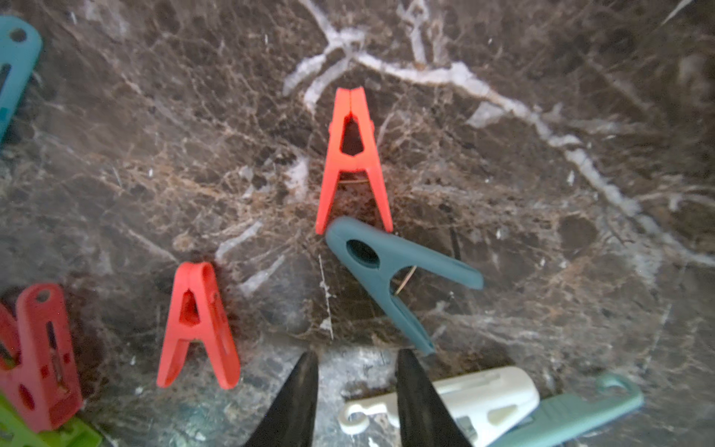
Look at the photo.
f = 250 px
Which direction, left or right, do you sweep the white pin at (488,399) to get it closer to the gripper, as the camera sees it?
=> left
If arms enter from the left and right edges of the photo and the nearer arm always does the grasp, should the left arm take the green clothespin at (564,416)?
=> no
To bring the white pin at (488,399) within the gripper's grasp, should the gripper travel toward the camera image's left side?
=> no
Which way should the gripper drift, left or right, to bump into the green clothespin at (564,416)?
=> right
